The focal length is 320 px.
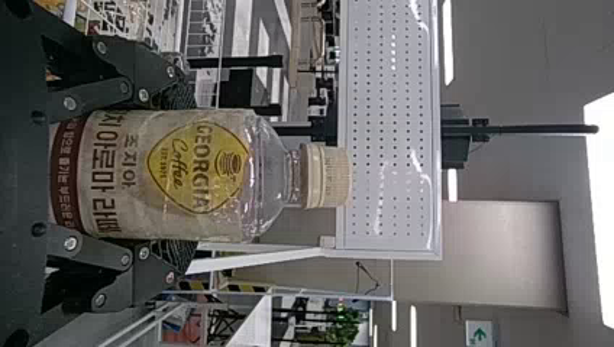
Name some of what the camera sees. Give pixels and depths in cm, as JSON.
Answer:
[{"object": "cream-capped bottle", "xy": [196, 174], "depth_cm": 11.4}]

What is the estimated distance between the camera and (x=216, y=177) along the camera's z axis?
11.4 centimetres

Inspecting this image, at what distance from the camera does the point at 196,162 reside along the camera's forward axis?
11.4 cm

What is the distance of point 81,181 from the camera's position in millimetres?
114
